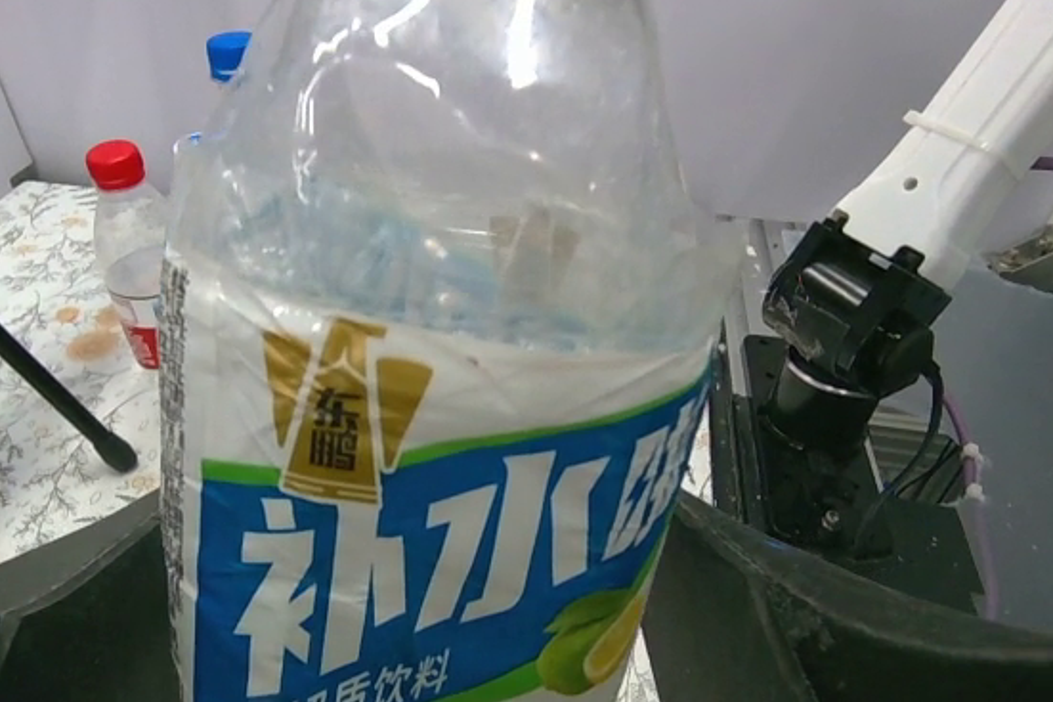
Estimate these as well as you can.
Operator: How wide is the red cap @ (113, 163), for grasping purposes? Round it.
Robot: 1 inch wide.
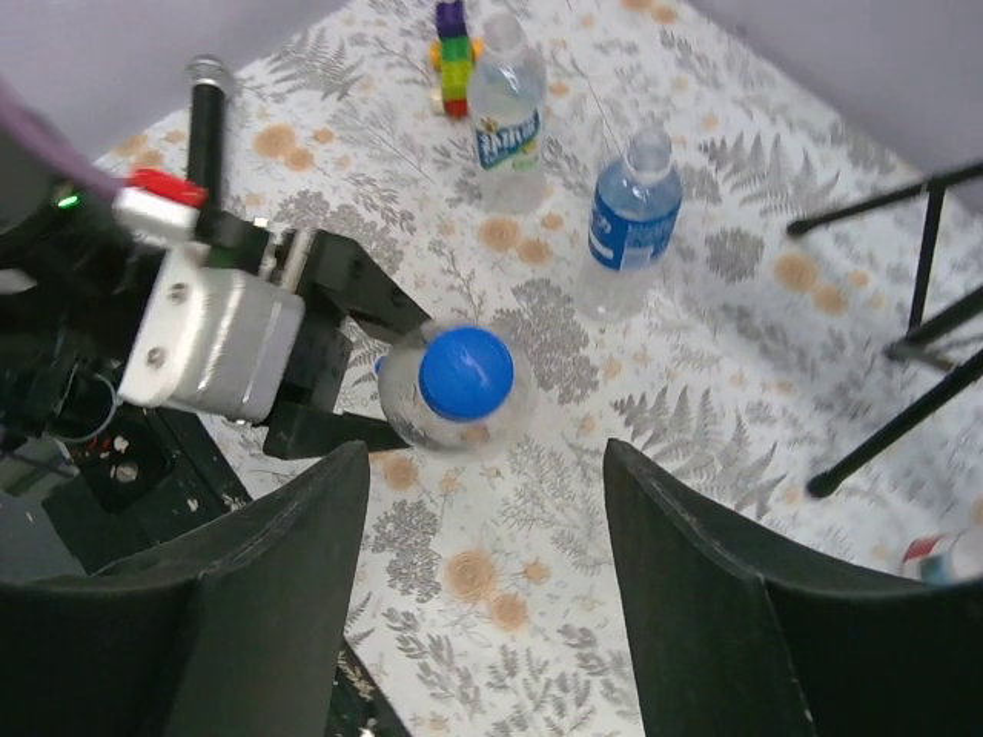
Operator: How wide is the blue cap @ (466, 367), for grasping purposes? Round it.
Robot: 1 inch wide.
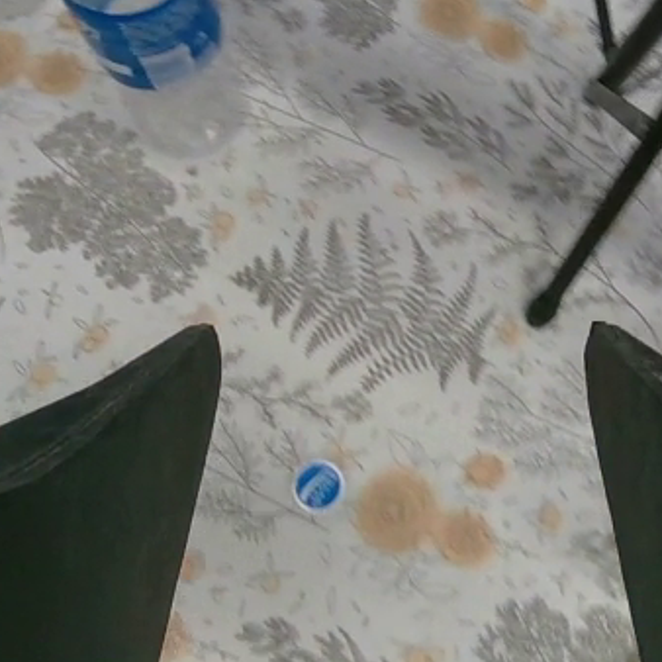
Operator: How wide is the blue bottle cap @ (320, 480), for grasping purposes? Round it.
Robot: 1 inch wide.
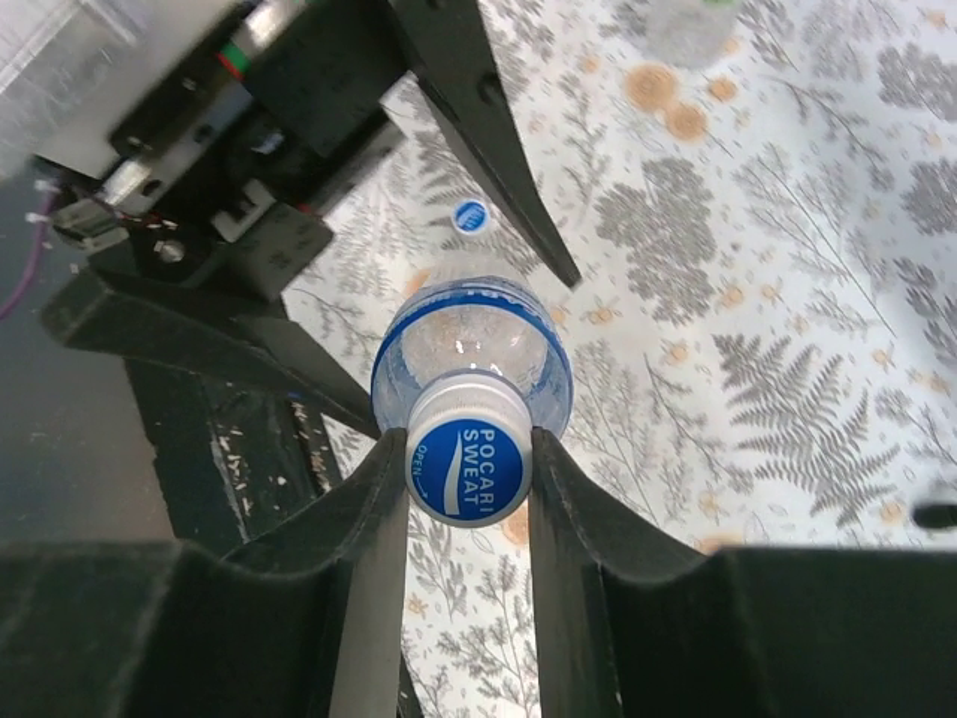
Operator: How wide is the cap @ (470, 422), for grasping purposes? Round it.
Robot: 1 inch wide.
